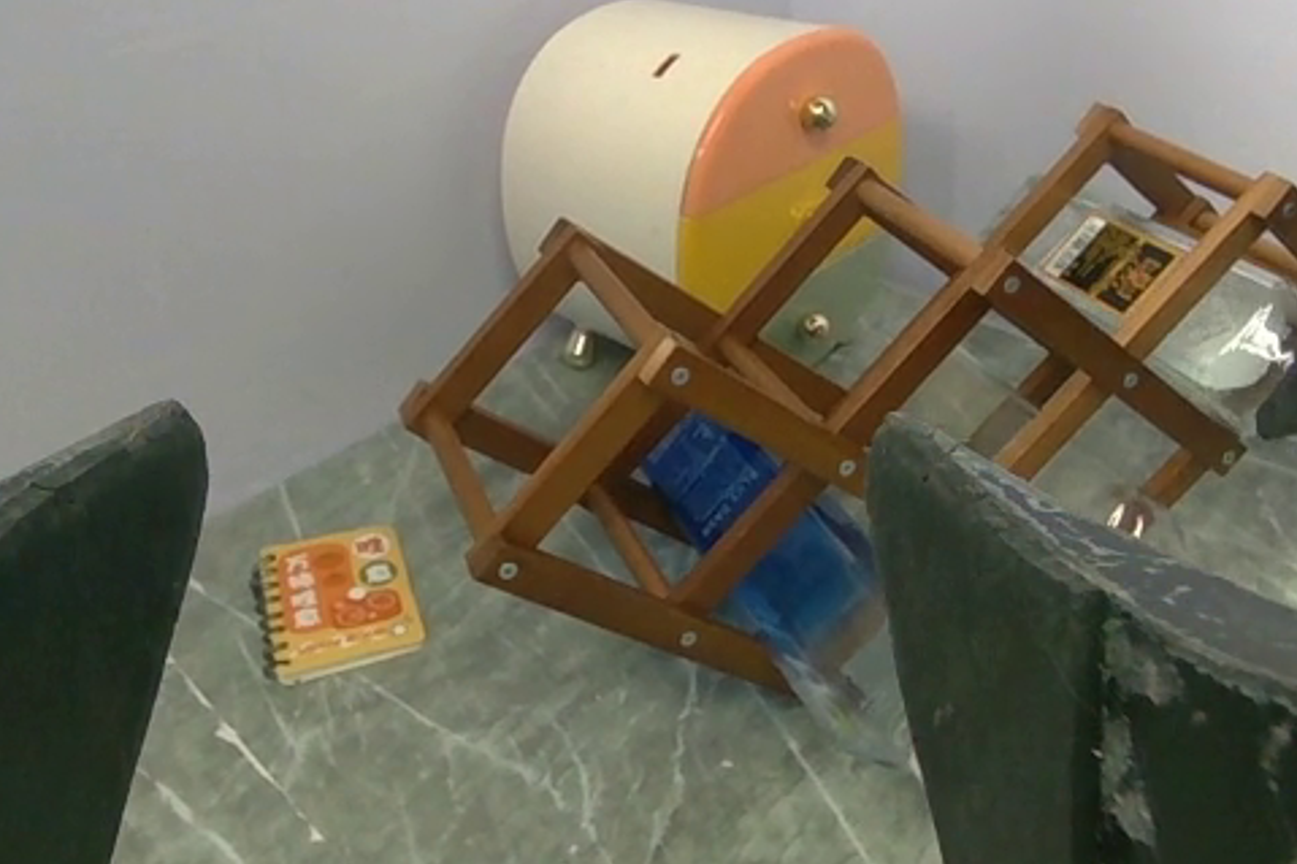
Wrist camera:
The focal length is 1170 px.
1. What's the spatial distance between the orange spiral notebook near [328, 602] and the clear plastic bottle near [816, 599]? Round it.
11 inches
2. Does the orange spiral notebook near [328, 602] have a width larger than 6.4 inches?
No
